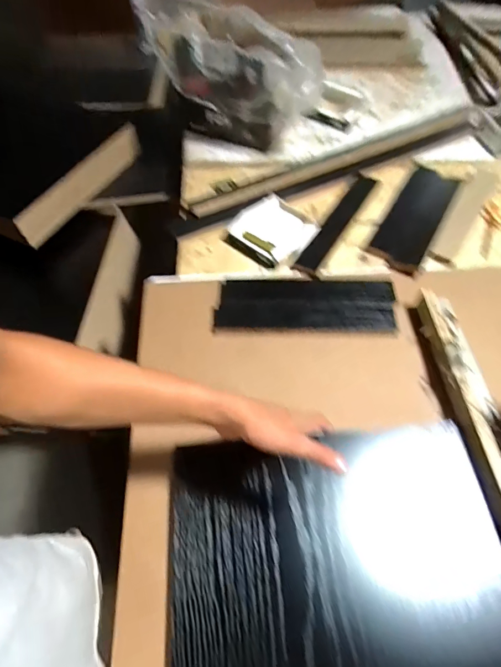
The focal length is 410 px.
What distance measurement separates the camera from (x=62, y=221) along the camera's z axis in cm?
92.9

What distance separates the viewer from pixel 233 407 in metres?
0.409

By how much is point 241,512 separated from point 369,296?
0.403 metres

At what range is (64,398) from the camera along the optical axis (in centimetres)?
35.4

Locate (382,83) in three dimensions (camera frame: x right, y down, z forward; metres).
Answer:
(0.382, -0.722, 1.168)

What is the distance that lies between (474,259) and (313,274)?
0.316 metres

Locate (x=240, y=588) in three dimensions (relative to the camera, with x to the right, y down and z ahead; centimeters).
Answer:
(-1.1, 29.2, 46.3)

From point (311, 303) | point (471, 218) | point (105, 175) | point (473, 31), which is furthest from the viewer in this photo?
point (473, 31)

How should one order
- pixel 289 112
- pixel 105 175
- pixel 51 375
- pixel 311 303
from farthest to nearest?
pixel 105 175 → pixel 289 112 → pixel 311 303 → pixel 51 375

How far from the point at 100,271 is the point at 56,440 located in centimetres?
66.8

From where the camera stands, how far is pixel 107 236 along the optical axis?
3.123ft

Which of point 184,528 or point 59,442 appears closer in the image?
point 184,528

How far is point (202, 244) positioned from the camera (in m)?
0.768

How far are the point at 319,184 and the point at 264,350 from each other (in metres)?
0.428

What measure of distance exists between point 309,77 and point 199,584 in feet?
2.913

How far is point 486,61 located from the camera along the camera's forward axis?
1.150 m

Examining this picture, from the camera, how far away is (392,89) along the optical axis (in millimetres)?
1179

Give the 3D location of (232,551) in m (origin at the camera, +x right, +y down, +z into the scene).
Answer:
(-0.021, 0.260, 0.482)

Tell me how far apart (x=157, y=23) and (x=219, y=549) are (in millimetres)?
1010

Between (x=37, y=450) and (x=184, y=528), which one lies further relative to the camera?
(x=37, y=450)

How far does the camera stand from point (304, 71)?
0.804 meters

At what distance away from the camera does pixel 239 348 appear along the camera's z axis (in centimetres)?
64.0

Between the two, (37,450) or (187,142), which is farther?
(37,450)
